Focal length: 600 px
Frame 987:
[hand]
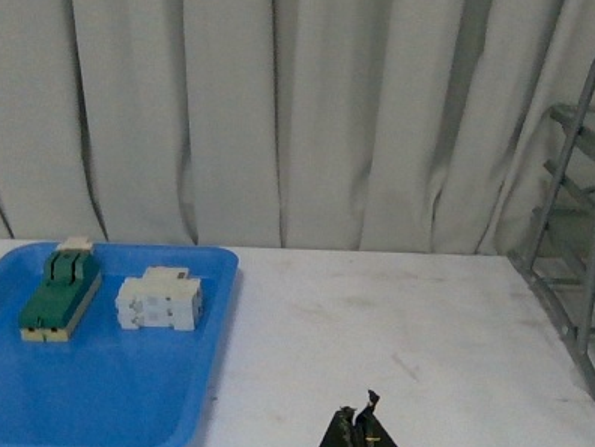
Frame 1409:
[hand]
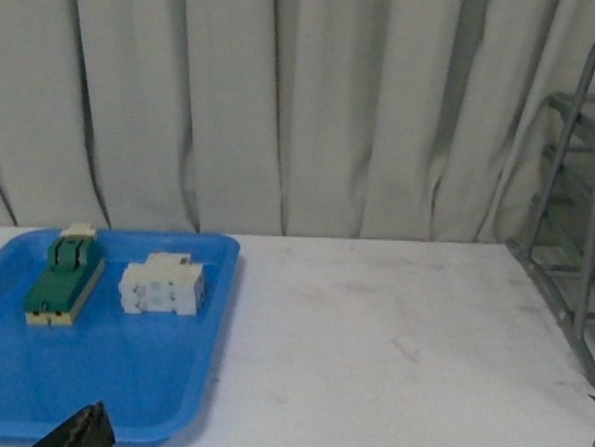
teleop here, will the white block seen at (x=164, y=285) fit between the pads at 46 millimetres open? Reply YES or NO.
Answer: NO.
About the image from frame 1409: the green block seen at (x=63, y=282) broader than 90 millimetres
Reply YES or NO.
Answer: NO.
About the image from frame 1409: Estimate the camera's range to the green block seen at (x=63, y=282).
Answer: Approximately 604 millimetres.
